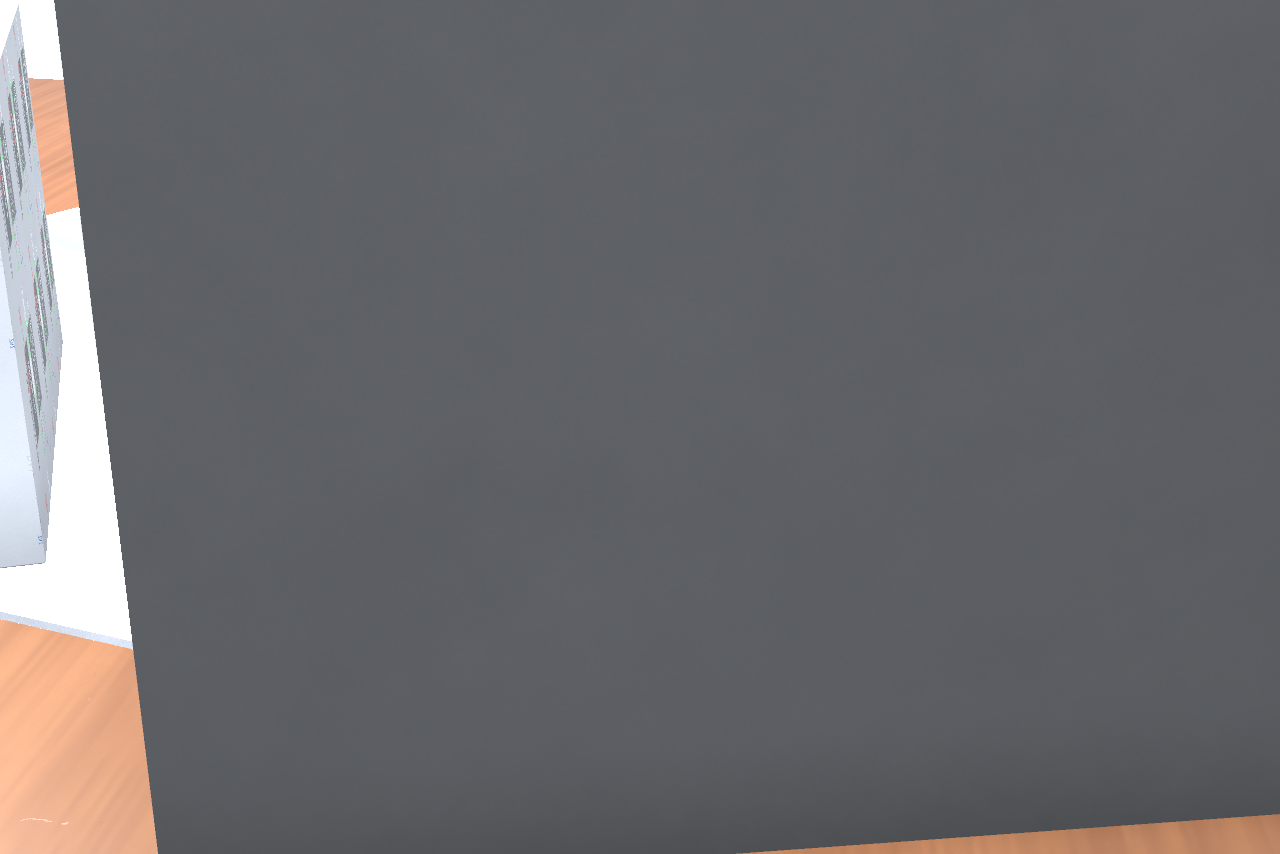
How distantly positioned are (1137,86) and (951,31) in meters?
0.044

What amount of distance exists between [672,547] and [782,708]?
0.179 feet

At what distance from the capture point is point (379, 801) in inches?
14.83

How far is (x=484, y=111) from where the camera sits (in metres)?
0.313

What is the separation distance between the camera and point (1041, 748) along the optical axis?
0.399 m

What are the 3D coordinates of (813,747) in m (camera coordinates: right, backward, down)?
(0.043, -0.389, 0.080)

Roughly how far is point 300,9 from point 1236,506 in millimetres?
245

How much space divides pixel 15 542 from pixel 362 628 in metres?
0.219

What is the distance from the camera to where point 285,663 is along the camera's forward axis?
358 millimetres

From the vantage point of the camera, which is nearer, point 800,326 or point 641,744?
point 800,326

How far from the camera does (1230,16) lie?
0.327m

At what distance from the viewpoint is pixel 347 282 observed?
12.74 inches

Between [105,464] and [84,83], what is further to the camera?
[105,464]

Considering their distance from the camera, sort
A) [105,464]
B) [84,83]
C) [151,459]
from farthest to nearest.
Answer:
[105,464]
[151,459]
[84,83]

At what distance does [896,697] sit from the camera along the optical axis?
1.267ft

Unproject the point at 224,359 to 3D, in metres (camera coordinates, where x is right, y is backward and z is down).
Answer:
(-0.087, -0.326, -0.014)

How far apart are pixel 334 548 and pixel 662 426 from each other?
7.8cm

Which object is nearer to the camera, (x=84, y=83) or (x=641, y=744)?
(x=84, y=83)

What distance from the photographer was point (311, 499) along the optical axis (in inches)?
13.47

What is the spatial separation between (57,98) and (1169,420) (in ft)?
3.434

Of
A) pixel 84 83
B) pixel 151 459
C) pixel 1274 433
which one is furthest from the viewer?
pixel 1274 433

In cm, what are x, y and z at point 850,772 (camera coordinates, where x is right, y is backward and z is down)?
(5.3, -39.3, 8.7)

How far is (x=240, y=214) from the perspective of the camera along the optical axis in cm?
31.5
